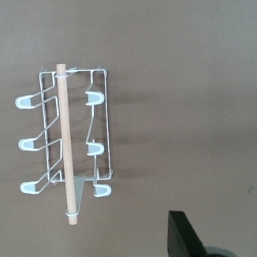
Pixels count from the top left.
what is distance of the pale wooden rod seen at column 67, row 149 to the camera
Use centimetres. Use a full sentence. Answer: From the viewpoint of this photo, the pale wooden rod seen at column 67, row 149 is 45.7 cm away.
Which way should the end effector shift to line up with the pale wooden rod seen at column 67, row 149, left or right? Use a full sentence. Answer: In the photo, the pale wooden rod seen at column 67, row 149 is found to the left of the gripper.
